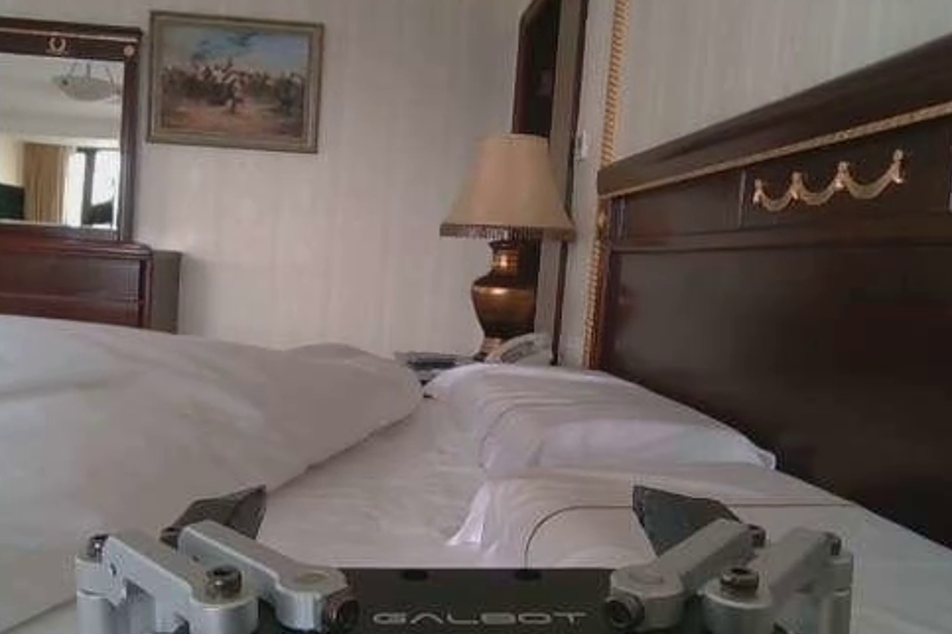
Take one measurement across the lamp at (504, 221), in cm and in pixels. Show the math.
True size ≈ 59.0 cm
Opposite edges: (479, 142), (534, 317)
Size in pixels = √((534 - 479)² + (317 - 142)²) = 183 px
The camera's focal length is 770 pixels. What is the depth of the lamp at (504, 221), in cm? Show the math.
Depth = focal length · true size / size in pixels = 770 · 59.0 / 183 = 248.3 cm
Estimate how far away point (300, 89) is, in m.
3.679
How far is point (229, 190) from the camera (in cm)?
371.0
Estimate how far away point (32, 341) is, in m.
0.766
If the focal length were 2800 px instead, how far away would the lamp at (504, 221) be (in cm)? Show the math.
Depth = focal length · true size / size in pixels = 2800 · 59.0 / 183 = 902.7 cm
